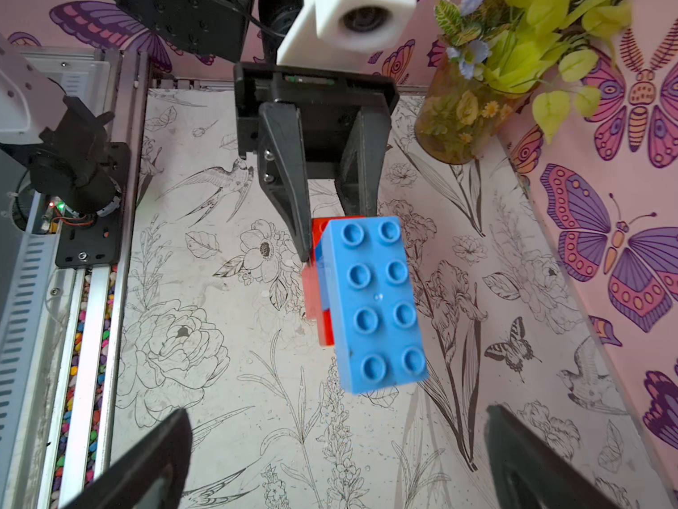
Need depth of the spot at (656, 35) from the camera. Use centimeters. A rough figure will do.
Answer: 42cm.
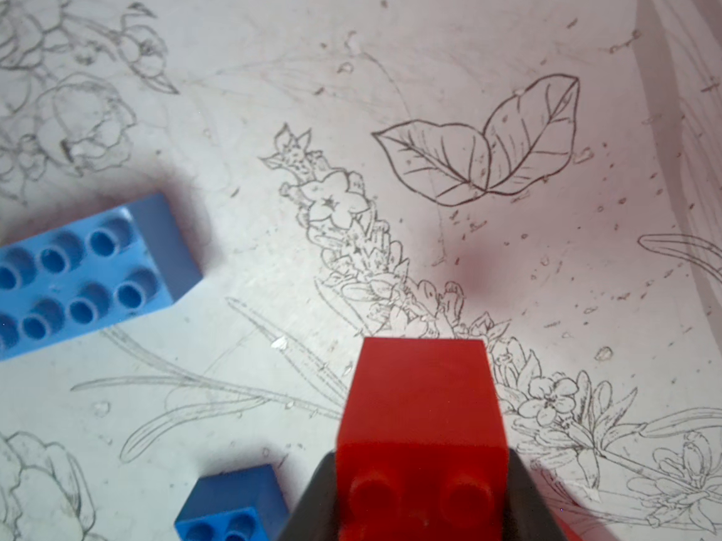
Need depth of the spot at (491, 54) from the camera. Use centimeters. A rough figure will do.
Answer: 12cm.
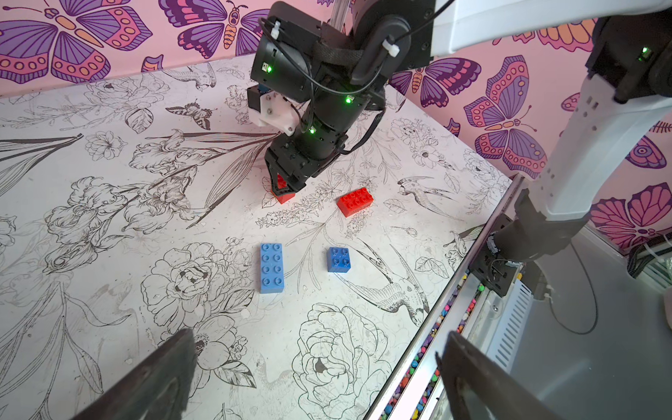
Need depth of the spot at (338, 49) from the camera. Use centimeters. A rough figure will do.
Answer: 22cm.
